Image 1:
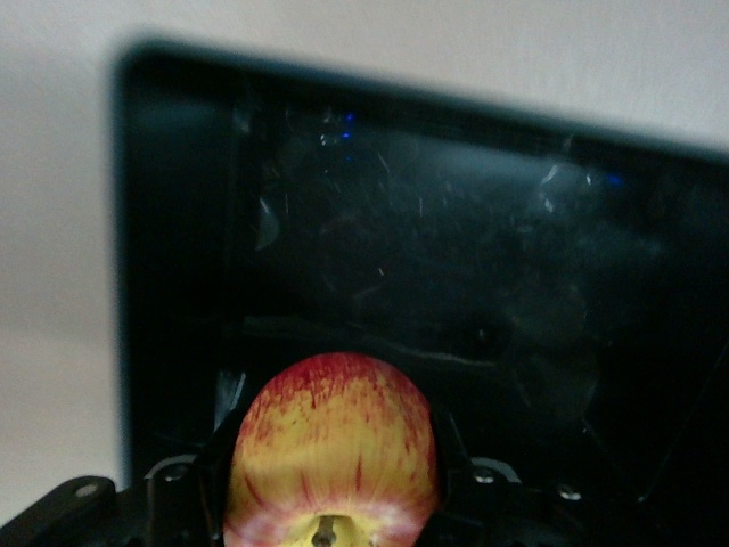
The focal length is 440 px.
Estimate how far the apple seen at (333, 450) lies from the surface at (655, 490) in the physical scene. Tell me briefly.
~28 centimetres
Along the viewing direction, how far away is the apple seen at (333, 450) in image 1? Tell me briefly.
The depth is 12 centimetres.
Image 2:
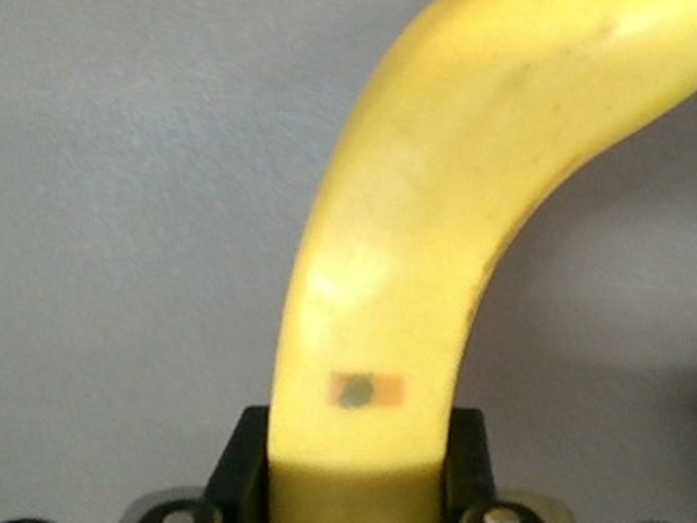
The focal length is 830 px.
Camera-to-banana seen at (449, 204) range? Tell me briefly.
12 centimetres from the camera.
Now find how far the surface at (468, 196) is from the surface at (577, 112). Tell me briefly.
About 2 centimetres, straight-line.
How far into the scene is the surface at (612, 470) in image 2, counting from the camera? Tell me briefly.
About 20 centimetres from the camera.
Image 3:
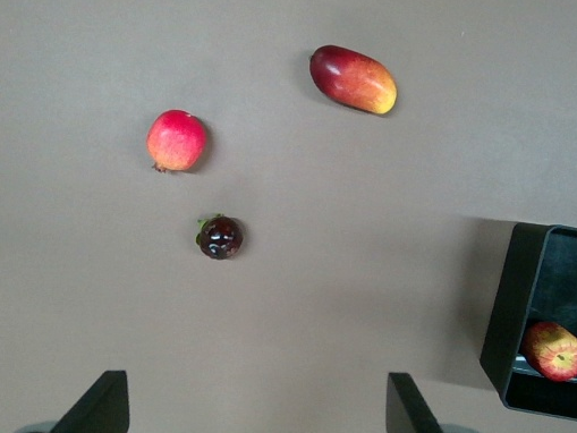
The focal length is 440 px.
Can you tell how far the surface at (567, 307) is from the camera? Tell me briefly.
Depth: 63 centimetres.
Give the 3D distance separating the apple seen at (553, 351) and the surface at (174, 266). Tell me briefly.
~54 centimetres
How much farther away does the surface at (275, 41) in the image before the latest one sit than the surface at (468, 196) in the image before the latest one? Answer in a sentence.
The surface at (275, 41) in the image before the latest one is farther by 8 centimetres.
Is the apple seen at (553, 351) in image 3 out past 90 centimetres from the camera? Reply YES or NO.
NO.
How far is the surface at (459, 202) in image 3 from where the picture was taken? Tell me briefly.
Depth: 62 centimetres.
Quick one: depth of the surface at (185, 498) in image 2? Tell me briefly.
Roughly 13 centimetres.
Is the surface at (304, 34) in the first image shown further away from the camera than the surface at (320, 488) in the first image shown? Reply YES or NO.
YES.
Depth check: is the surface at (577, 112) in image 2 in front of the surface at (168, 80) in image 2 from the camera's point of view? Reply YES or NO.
YES.
